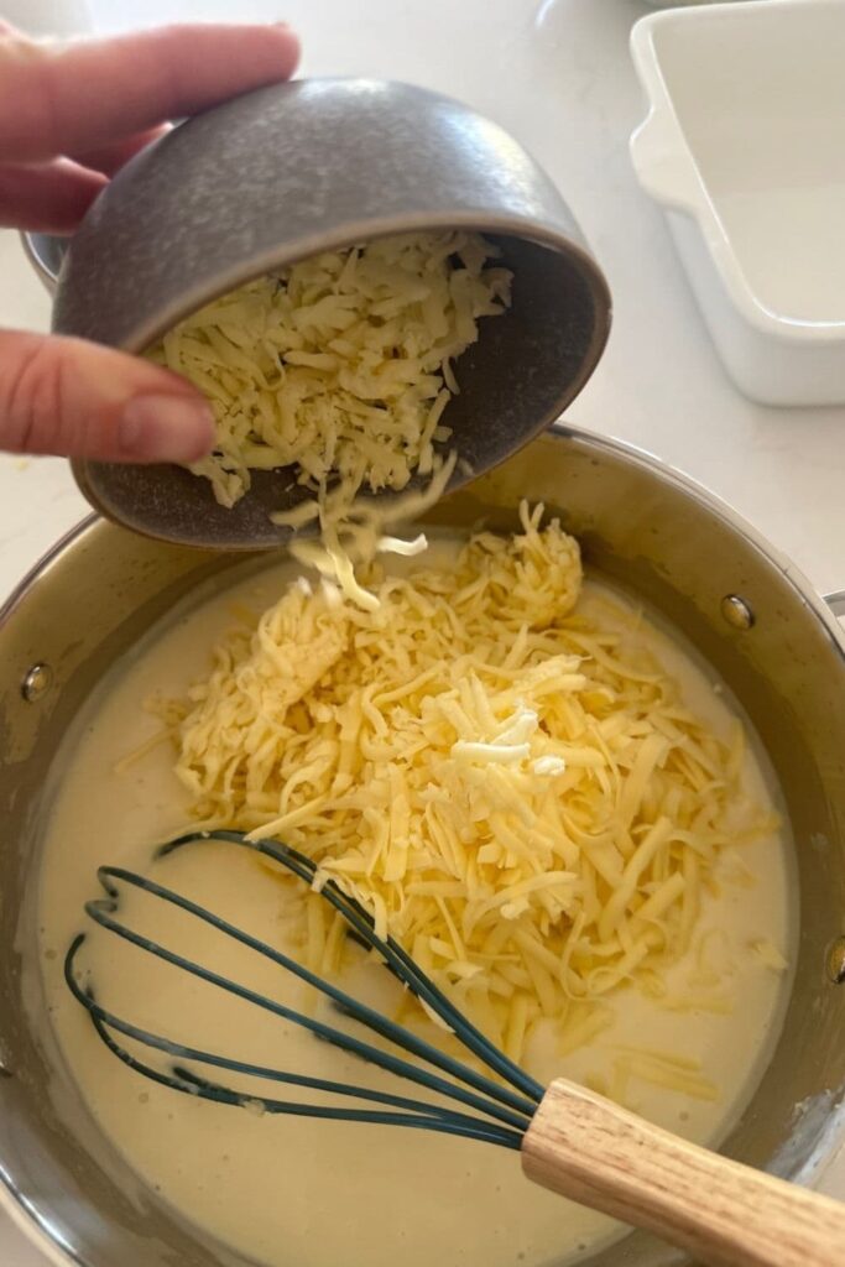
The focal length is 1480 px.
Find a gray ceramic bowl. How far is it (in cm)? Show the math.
Location: (304, 209)
Edges: (57, 297), (578, 235)
Span in the image = sqrt((578 - 57)^2 + (297 - 235)^2) = 525 px
Physical span ≈ 11.0 cm
Depth = focal length * physical span / span in the image = 1480 * 11.0 / 525 = 31.0 cm
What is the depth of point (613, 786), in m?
0.43
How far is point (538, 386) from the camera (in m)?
0.37
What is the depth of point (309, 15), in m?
0.61
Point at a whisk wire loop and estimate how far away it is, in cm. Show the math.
Location: (395, 959)
Edges: (88, 913), (532, 1115)
Span in the image = sqrt((532 - 88)^2 + (1115 - 913)^2) = 488 px
Physical span ≈ 13.0 cm
Depth = focal length * physical span / span in the image = 1480 * 13.0 / 488 = 39.4 cm
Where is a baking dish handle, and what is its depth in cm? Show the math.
Location: (666, 161)
Edges: (651, 105), (682, 210)
Span in the image = sqrt((682 - 651)^2 + (210 - 105)^2) = 109 px
Physical span ≈ 3.5 cm
Depth = focal length * physical span / span in the image = 1480 * 3.5 / 109 = 47.5 cm
